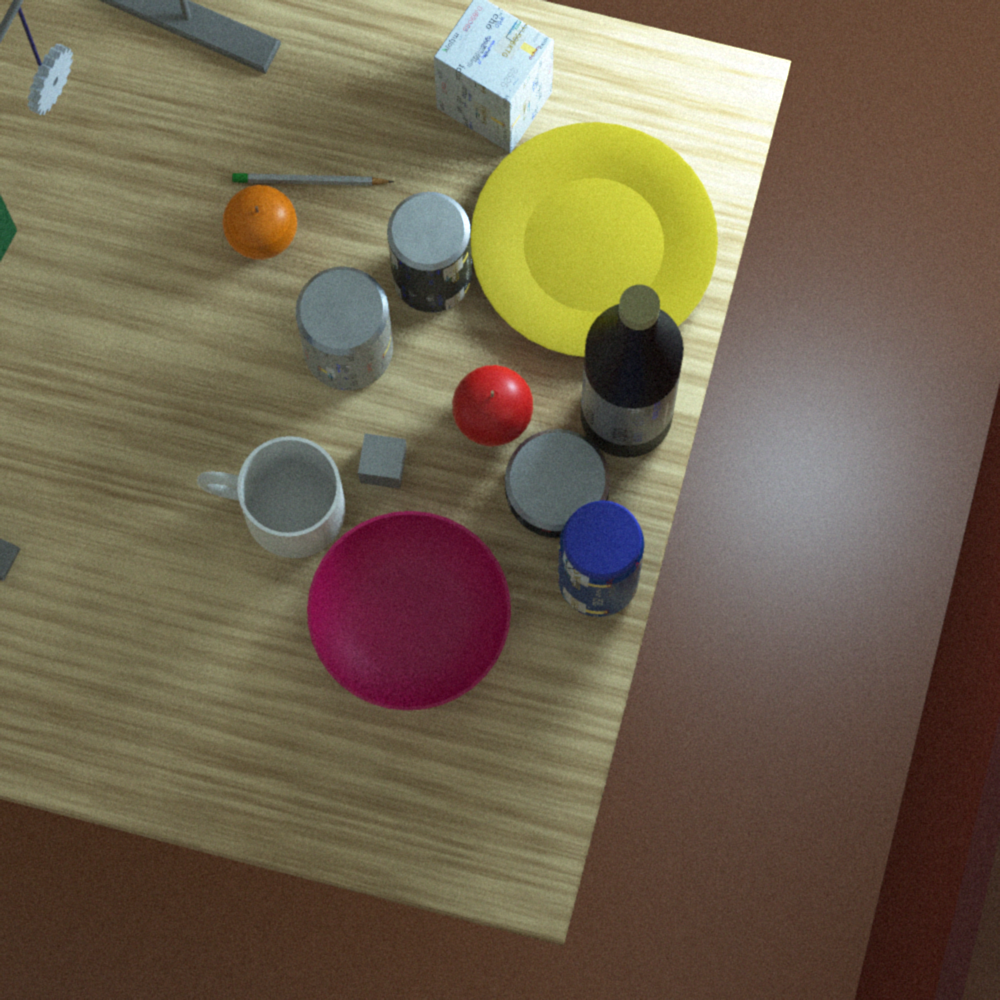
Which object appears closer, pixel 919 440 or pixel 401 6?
pixel 401 6

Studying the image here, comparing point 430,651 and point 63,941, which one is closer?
point 430,651

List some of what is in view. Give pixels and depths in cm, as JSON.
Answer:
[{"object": "jar", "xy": [600, 558], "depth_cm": 256.4}]

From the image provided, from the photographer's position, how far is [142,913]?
3.319 metres

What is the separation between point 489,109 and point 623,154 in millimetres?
128

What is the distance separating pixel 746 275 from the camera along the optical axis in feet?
11.405

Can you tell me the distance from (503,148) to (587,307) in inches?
6.16

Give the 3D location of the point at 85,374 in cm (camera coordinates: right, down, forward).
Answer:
(-34.2, -10.4, 275.1)

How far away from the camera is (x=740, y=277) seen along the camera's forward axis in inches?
136.84

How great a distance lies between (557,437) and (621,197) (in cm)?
22.4

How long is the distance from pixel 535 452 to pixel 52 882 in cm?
89.4

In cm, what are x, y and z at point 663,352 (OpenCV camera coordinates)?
(12.4, -11.2, 252.6)

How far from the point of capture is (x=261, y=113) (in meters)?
2.805

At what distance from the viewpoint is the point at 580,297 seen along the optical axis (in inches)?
108.67

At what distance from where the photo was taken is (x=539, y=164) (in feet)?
9.118

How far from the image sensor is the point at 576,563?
2.563m

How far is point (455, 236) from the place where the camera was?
2.650 meters
